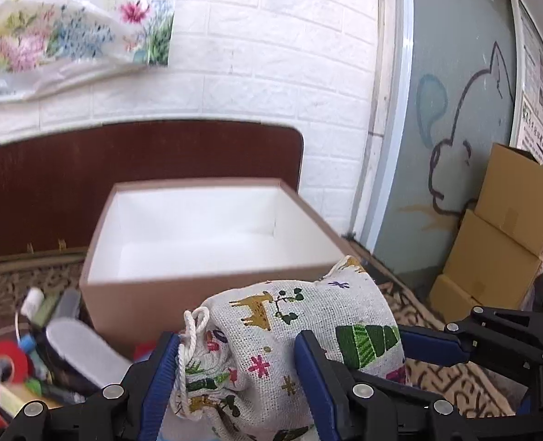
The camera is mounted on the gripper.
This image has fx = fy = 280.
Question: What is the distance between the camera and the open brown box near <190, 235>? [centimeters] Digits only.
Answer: 48.9

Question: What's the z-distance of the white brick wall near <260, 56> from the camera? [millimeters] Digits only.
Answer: 471

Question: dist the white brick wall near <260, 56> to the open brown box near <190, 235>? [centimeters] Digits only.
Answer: 35.8

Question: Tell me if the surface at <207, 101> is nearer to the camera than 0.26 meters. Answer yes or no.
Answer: no

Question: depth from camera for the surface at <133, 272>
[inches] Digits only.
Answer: 15.4

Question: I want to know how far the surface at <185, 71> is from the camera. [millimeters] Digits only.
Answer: 425

